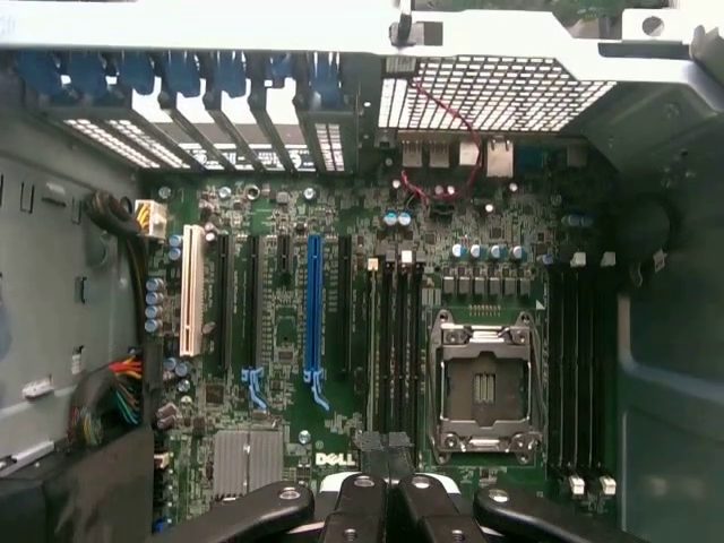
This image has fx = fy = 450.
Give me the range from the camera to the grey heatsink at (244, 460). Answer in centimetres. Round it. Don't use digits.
Twenty-nine centimetres.
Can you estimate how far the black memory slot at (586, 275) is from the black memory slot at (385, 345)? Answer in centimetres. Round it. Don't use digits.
Fifteen centimetres.
